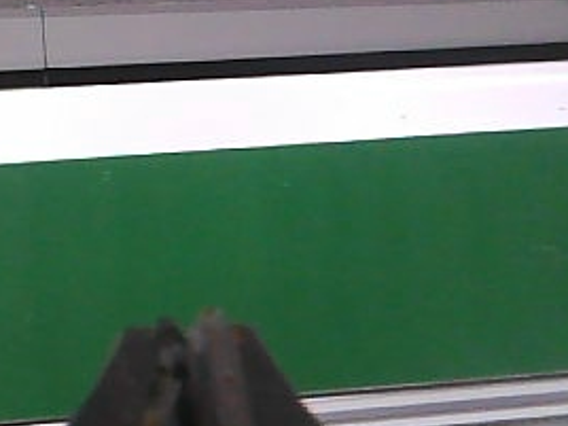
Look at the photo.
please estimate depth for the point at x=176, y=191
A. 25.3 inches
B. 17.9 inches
B
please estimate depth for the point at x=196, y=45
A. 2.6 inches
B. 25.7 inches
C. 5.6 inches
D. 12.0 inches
B
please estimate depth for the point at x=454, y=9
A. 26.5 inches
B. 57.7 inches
A
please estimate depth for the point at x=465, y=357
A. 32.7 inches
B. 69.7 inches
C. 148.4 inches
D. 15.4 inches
D
